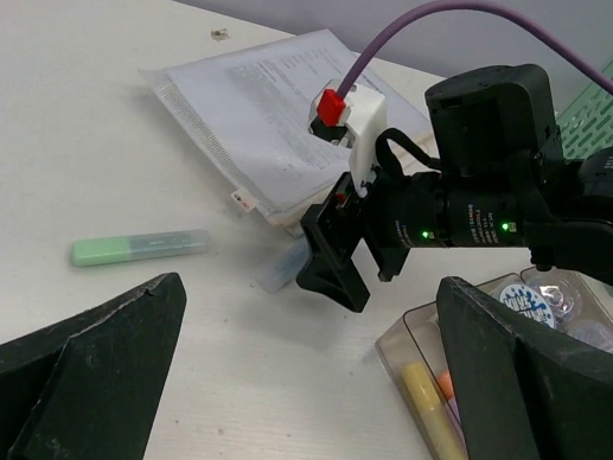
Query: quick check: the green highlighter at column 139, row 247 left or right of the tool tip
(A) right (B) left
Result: (B) left
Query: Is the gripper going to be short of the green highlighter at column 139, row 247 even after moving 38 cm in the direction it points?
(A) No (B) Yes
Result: (A) No
